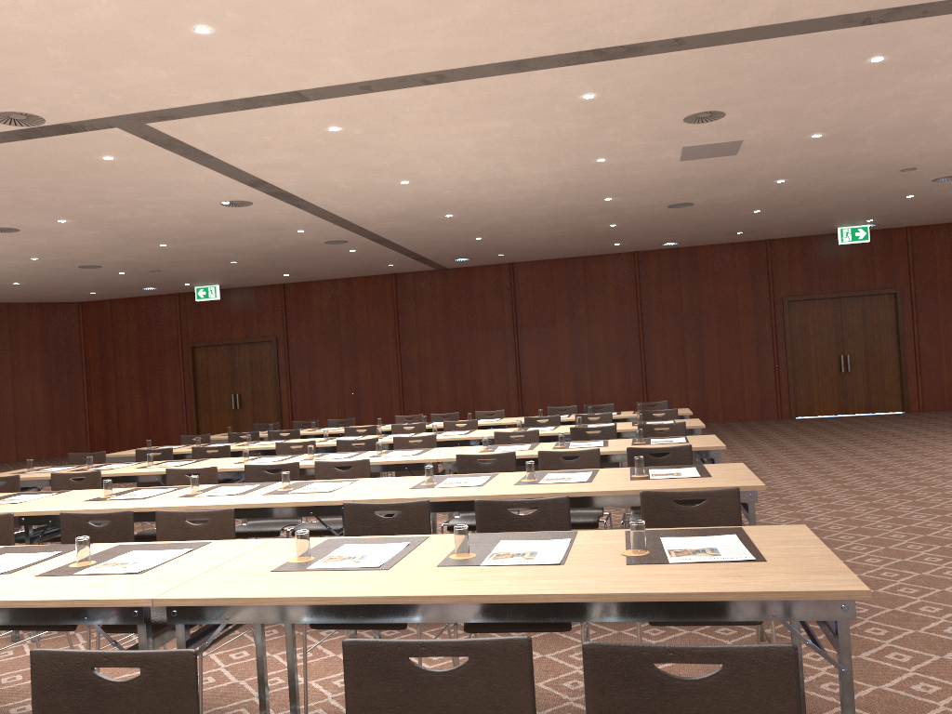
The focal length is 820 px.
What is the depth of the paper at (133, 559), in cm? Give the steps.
Edges: (75, 573), (191, 550)
Real span ≈ 48.6 cm
Span in pixels = √((191 - 75)² + (573 - 550)²) = 118 px
Depth = focal length × real span / span in pixels = 820 × 48.6 / 118 = 337.7 cm
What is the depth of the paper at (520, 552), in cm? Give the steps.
Edges: (490, 553), (566, 551)
Real span ≈ 28.9 cm
Span in pixels = √((566 - 490)² + (553 - 551)²) = 76 px
Depth = focal length × real span / span in pixels = 820 × 28.9 / 76 = 311.8 cm
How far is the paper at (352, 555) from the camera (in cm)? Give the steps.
Edges: (308, 567), (409, 542)
Real span ≈ 40.9 cm
Span in pixels = √((409 - 308)² + (567 - 542)²) = 104 px
Depth = focal length × real span / span in pixels = 820 × 40.9 / 104 = 322.5 cm
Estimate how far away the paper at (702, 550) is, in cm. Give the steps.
Edges: (664, 550), (745, 546)
Real span ≈ 29.2 cm
Span in pixels = √((745 - 664)² + (550 - 546)²) = 81 px
Depth = focal length × real span / span in pixels = 820 × 29.2 / 81 = 295.6 cm
